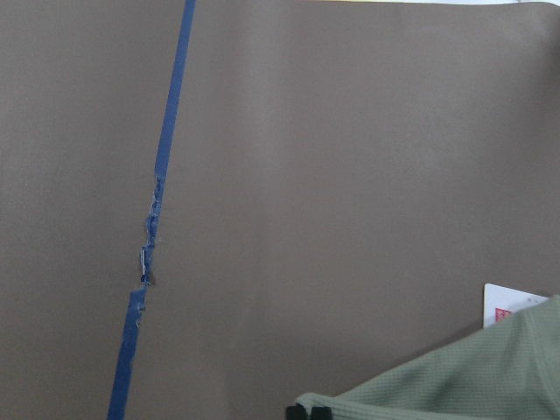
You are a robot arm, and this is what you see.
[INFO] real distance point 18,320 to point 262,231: 17.2 cm
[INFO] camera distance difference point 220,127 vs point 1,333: 6.8 cm
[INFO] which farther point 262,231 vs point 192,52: point 192,52
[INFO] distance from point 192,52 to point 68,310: 23.7 cm
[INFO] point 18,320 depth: 26.7 cm
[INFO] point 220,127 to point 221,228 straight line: 8.9 cm
